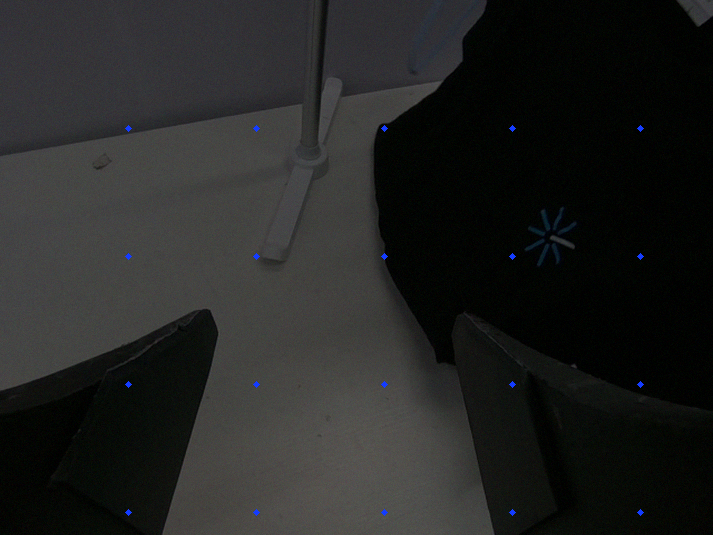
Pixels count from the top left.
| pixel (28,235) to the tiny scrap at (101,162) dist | 14.4 cm. |
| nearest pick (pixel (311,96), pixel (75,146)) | Pixel (311,96). |
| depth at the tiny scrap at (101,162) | 62.2 cm. |
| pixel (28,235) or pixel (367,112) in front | Pixel (28,235). |
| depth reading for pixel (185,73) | 63.1 cm. |
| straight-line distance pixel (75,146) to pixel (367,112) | 45.0 cm. |
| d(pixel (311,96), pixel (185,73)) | 22.5 cm. |
